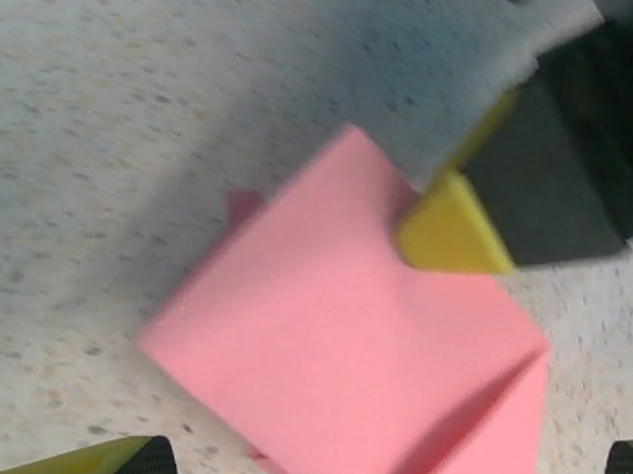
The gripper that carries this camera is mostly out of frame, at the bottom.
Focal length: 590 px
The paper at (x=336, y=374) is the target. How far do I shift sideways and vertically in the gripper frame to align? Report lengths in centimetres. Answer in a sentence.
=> To center the paper at (x=336, y=374) on the tool axis, the gripper moves 1.8cm left and 5.2cm down.
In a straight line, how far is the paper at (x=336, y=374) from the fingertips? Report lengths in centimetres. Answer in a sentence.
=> From the fingertips, the distance to the paper at (x=336, y=374) comes to 10.4cm.
